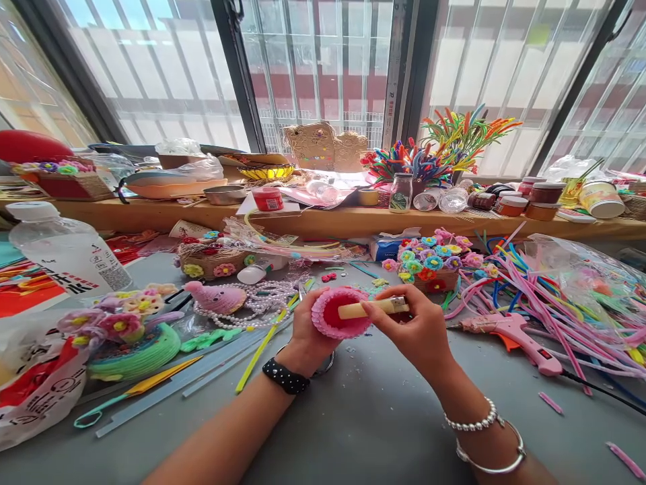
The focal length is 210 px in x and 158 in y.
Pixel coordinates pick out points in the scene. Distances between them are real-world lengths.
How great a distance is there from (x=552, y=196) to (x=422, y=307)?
1.800ft

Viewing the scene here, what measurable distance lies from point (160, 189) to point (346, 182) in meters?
0.541

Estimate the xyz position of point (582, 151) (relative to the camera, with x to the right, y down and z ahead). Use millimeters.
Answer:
(1253, -593, 765)

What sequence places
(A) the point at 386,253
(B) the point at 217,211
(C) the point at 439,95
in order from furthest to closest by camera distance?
(C) the point at 439,95
(B) the point at 217,211
(A) the point at 386,253

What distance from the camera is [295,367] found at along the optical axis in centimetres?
24.2

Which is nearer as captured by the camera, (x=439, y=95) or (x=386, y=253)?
(x=386, y=253)

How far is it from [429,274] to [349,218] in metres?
0.266

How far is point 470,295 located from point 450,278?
0.186 ft

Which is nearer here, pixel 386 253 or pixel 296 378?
pixel 296 378

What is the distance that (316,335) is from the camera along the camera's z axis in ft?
0.841

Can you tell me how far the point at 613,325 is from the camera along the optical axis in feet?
0.771

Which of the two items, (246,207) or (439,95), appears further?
(439,95)

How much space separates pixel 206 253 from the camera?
0.476 m

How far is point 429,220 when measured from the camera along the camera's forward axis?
480 millimetres

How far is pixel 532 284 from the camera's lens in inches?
12.40

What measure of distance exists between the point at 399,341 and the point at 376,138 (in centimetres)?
111.1

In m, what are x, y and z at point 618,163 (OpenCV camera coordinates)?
(1.500, -0.544, 0.761)

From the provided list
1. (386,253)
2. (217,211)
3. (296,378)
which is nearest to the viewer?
(296,378)

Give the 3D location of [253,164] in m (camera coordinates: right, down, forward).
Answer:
(-0.279, -0.440, 0.989)

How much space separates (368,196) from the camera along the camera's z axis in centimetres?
58.4

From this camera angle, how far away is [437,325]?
18.4 cm

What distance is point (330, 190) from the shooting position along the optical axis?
660 mm

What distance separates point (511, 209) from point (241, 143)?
4.000 feet
